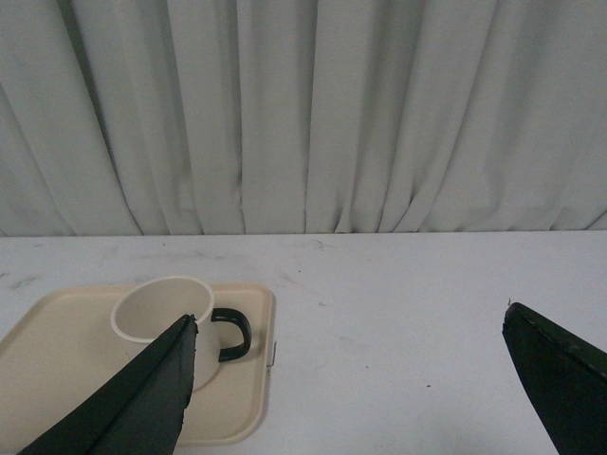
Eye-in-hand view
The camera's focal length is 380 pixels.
pixel 536,144 depth value - 53.0 cm
pixel 487,152 to pixel 303,257 dist - 31.3 cm
pixel 338,328 range from camera - 45.4 cm
pixel 303,257 depth estimate - 58.3 cm
